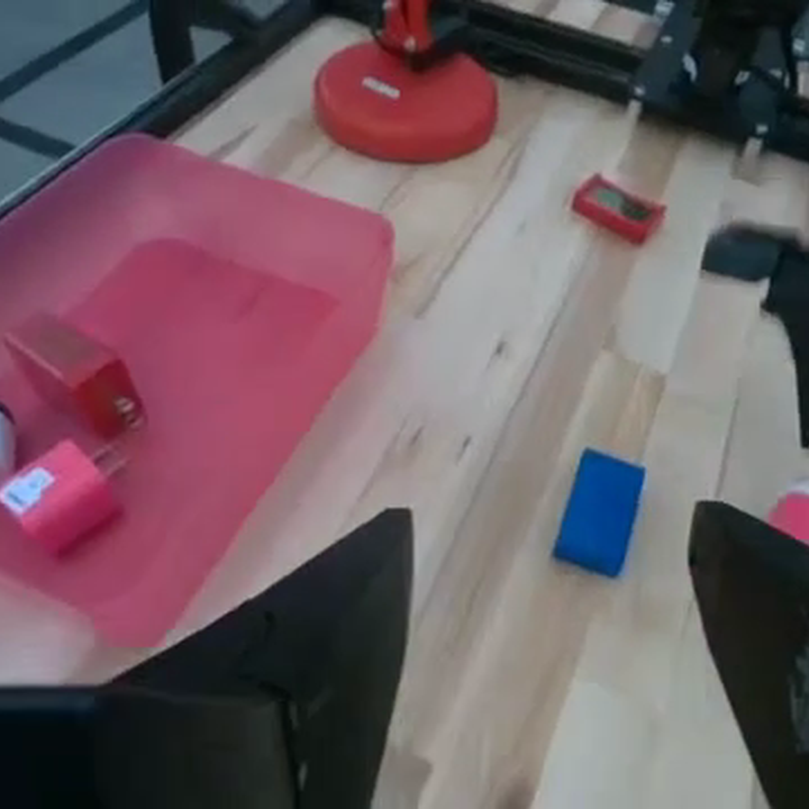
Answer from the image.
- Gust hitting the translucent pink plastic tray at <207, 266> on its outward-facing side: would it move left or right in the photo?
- right
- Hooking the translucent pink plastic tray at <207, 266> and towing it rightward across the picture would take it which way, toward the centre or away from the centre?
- toward the centre
